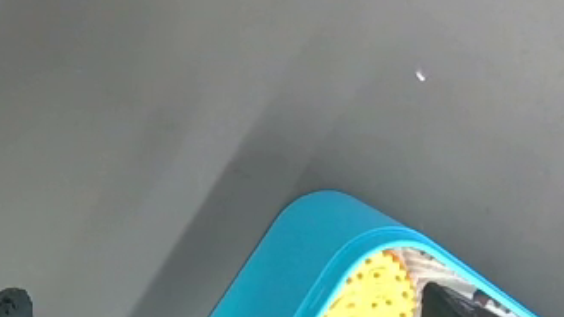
State the lateral offset of the round dotted orange disc with respect to the gripper tips. No need to be exact. Answer: Right: 0.05 m
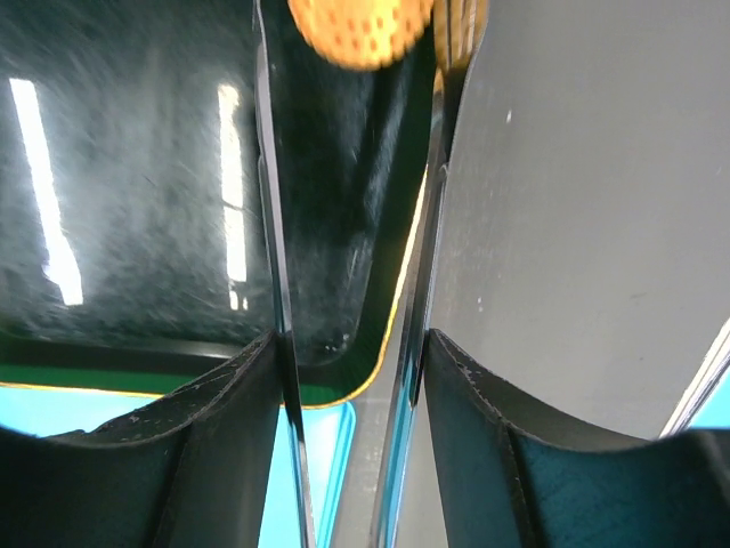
State the lateral offset of the black tray seen at (137, 172) with respect to the gripper tips. No need to be exact. Answer: Left: 0.08 m
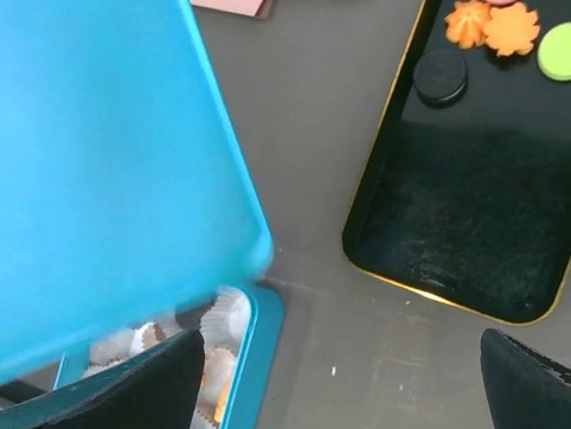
State the lateral offset of the tray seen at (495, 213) with respect to the gripper tips. No need to be exact. Answer: Right: 0.12 m
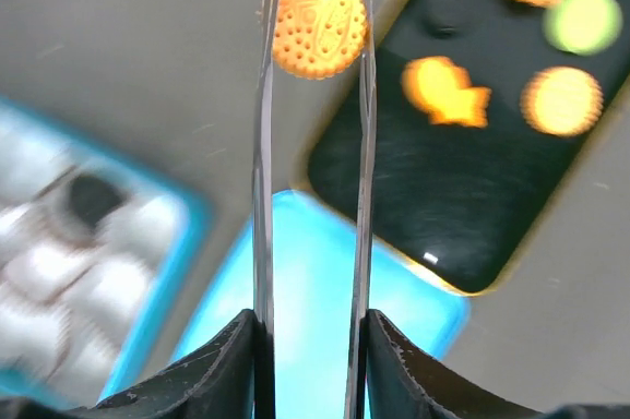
State the lateral offset of the black tray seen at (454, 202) with respect to the gripper tips. No need to be exact. Answer: Right: 0.11 m
